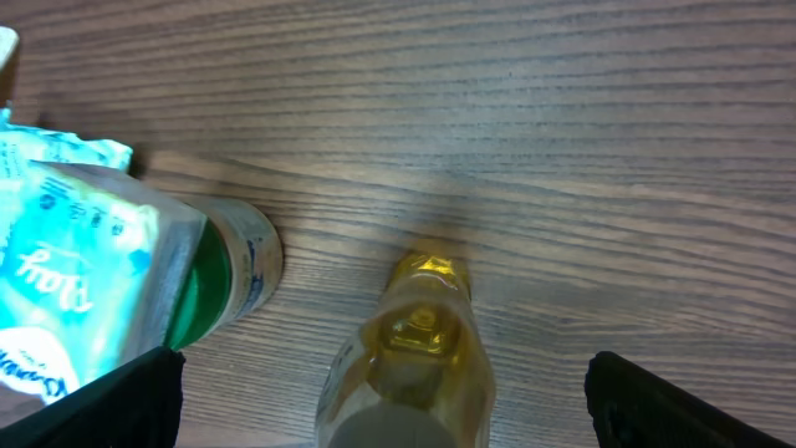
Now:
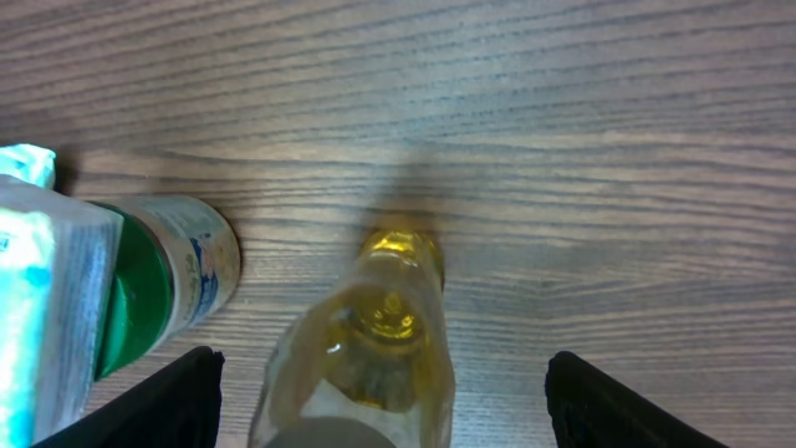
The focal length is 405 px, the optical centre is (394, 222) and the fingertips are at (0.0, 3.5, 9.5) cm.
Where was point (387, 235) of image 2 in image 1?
[428, 258]
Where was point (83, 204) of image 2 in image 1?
[177, 202]
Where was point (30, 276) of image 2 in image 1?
[136, 259]
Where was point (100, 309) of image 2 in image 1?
[176, 294]
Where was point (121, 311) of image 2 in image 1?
[191, 299]
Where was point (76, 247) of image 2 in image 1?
[171, 238]
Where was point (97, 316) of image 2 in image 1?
[173, 301]
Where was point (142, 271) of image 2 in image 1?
[211, 265]
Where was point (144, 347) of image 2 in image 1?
[200, 334]
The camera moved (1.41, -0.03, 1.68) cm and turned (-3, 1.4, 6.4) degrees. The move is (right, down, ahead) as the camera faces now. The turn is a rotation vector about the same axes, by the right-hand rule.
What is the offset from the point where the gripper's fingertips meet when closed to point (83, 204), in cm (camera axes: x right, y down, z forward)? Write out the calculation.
Match in image 1: (177, 202)
Lens distortion: small
Without the rotation = (177, 202) rotated by (3, -1.4, -6.4) degrees = (161, 206)
Parallax in x = 161 - 83 = 78 px
Pixels from centre = 161 - 394 = -233 px
Depth = (focal length × move right - pixels from centre × move ahead) / parallax = (405 × 1.41 - (-233) × 1.68) / 78 = (571.05 - (-391.44)) / 78 = 962.49 / 78 = 12.3 cm
Right of the camera ≈ -9.6 cm
Down from the camera ≈ -0.5 cm
Offset = (right, down, depth) - fingertips = (-9.6, -0.5, 12.3) - (0.0, 3.5, 9.5) = (-9.6, -4.0, 2.8) cm
Is that point where the fingertips would close? no
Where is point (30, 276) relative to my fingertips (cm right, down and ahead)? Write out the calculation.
Match in image 1: (136, 259)
Lens distortion: small
Without the rotation = (136, 259) rotated by (3, -1.4, -6.4) degrees = (128, 268)
Parallax in x = 128 - 30 = 98 px
Pixels from centre = 128 - 394 = -266 px
Depth = (focal length × move right - pixels from centre × move ahead) / parallax = (405 × 1.41 - (-266) × 1.68) / 98 = (571.05 - (-446.88)) / 98 = 1017.93 / 98 = 10.4 cm
Right of the camera ≈ -9.5 cm
Down from the camera ≈ 1.4 cm
Offset = (right, down, depth) - fingertips = (-9.5, 1.4, 10.4) - (0.0, 3.5, 9.5) = (-9.5, -2.1, 0.9) cm
Is that point where the fingertips would close? no
